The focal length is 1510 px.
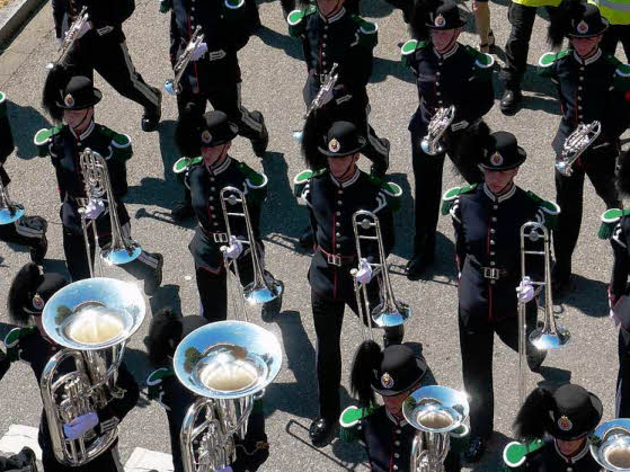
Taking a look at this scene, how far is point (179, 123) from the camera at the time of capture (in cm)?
968

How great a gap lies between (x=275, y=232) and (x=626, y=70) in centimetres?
275

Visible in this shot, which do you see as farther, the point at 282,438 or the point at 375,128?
the point at 375,128

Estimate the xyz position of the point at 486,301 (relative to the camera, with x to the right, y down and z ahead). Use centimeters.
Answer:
(101, 39, 899)

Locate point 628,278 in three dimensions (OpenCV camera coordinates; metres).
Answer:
(1.82, 0.25, 8.92)

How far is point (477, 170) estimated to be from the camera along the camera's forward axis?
9243 millimetres

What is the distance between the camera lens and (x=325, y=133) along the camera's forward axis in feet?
30.9

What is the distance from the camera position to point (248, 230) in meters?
9.46

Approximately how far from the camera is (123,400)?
808 cm

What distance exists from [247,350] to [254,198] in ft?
6.79

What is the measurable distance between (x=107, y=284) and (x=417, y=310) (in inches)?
120

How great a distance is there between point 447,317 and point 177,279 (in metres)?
1.96

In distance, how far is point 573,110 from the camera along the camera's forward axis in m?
10.2

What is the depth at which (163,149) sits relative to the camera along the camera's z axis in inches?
476

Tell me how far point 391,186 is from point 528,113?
3.29 metres

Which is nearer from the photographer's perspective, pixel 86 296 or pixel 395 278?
pixel 86 296

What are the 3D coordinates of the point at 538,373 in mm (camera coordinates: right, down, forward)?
(1433, 885, 9790)

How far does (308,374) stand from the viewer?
32.7 ft

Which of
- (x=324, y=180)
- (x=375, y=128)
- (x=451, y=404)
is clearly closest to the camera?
(x=451, y=404)

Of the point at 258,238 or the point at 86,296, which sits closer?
the point at 86,296

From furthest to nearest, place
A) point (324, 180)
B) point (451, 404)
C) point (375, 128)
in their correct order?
point (375, 128) → point (324, 180) → point (451, 404)

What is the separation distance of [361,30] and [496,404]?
9.46ft

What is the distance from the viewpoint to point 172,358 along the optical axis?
25.3 ft
